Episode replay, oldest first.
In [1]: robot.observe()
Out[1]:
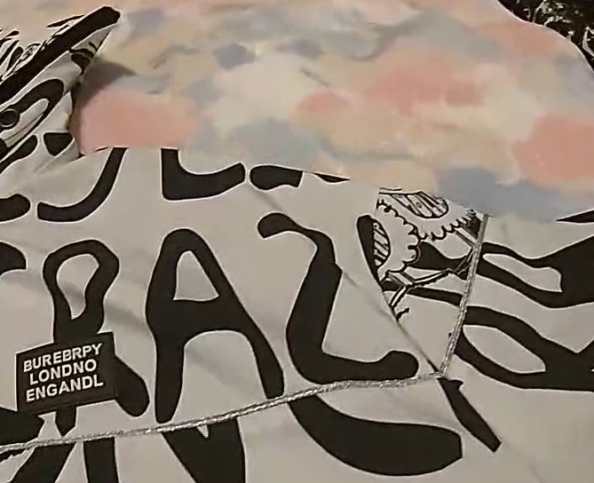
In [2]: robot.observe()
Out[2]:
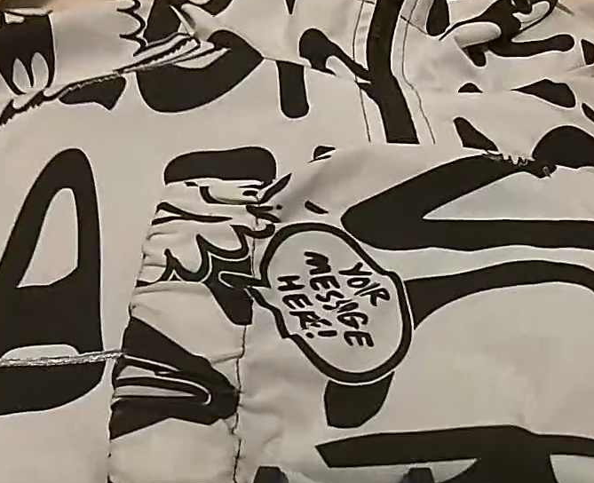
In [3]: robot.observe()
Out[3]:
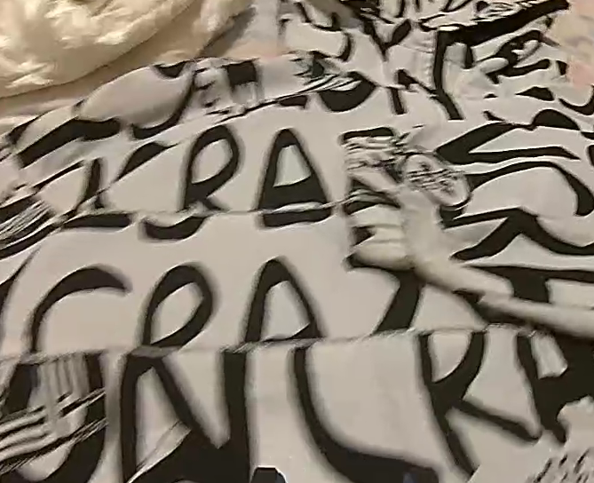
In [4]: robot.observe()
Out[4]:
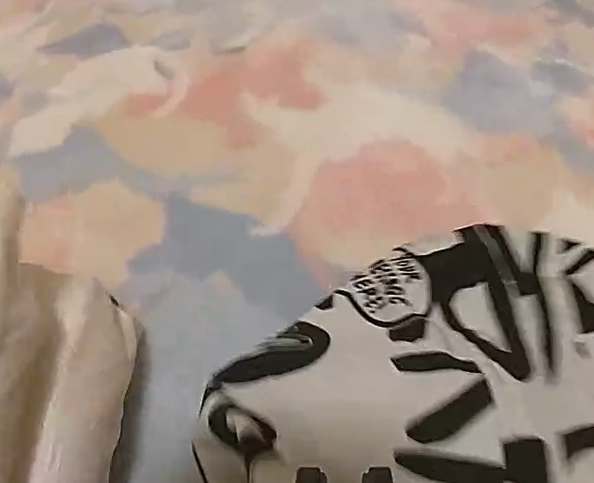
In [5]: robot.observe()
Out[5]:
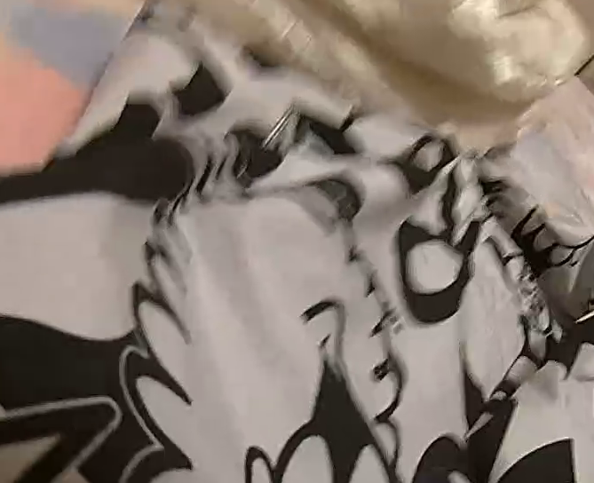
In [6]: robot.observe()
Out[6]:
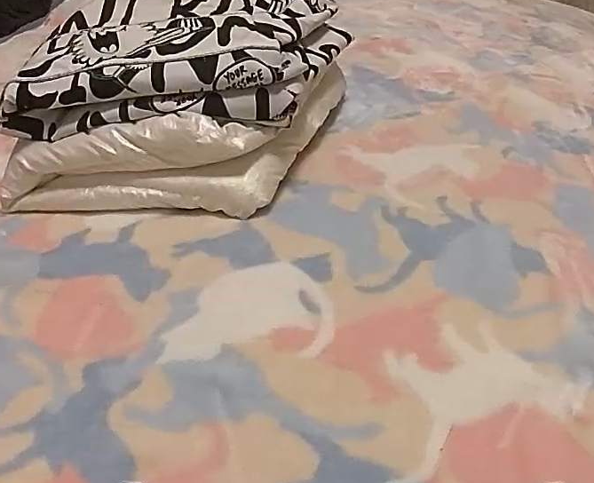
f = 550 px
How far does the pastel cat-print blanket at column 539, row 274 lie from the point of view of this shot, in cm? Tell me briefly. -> Around 47.7 cm.
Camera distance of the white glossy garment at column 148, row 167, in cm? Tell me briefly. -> Approximately 52.0 cm.
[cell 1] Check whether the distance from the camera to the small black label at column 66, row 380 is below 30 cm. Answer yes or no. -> yes
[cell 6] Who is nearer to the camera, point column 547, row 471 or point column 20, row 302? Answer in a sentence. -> Point column 547, row 471 is nearer the lens.
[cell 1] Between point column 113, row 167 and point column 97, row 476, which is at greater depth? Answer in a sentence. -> The farther one is point column 113, row 167.
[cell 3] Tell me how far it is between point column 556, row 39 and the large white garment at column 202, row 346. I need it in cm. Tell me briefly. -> Close to 56.0 cm.
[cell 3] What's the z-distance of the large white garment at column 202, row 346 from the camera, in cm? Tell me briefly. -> Roughly 24.9 cm from the viewpoint.
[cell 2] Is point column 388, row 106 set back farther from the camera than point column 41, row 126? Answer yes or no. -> yes
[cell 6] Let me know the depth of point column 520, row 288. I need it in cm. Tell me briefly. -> 46.1 cm from the camera.
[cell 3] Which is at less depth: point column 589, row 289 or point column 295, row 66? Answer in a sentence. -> Pretty sure it's point column 589, row 289.
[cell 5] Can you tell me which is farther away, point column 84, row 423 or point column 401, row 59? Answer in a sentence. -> That's point column 401, row 59.
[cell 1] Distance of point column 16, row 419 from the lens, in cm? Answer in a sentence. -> Point column 16, row 419 sits about 20.2 cm away.
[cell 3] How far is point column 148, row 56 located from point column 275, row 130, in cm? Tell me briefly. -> Just about 14.6 cm.
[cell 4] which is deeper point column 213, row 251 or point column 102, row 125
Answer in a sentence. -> The more distant is point column 102, row 125.
